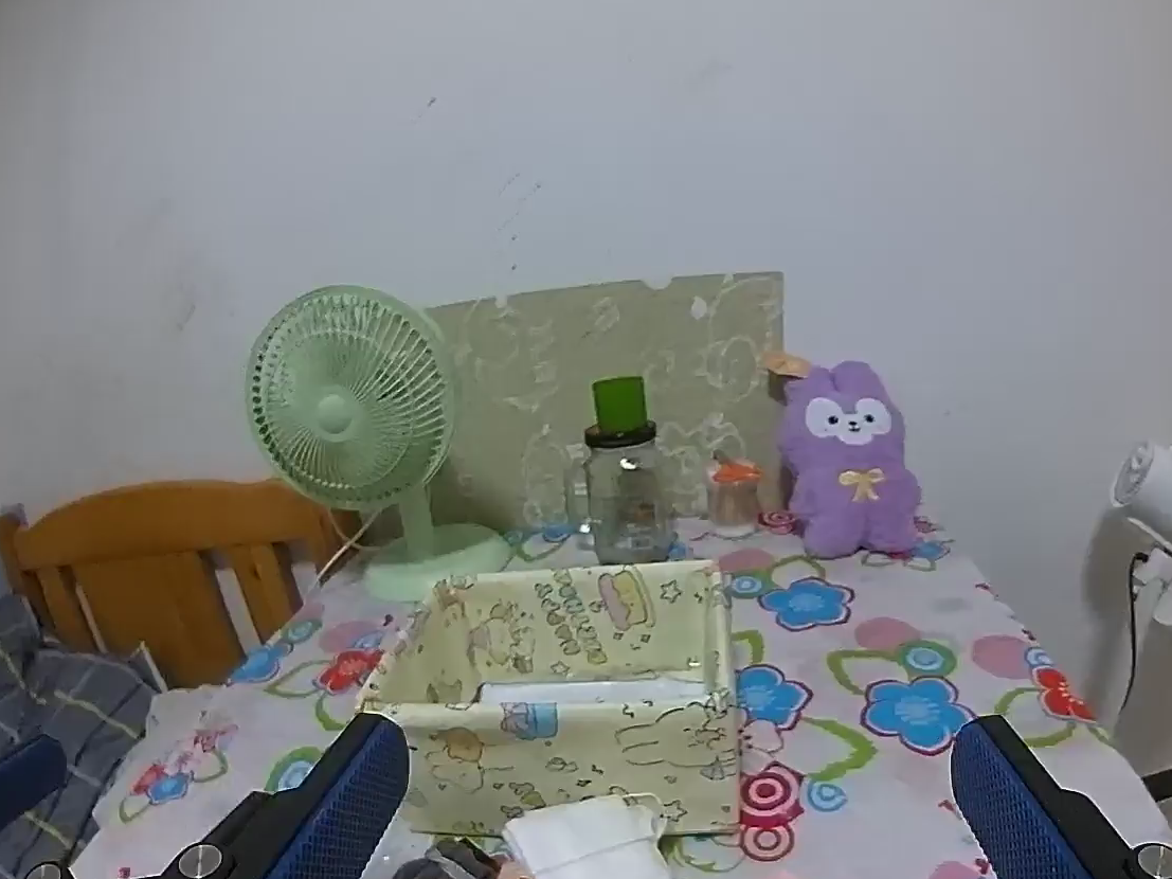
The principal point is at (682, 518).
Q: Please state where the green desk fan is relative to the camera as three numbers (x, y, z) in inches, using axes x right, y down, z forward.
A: (-11.2, -5.0, 20.0)
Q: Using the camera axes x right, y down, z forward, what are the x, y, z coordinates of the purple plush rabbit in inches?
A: (6.5, -4.1, 25.5)
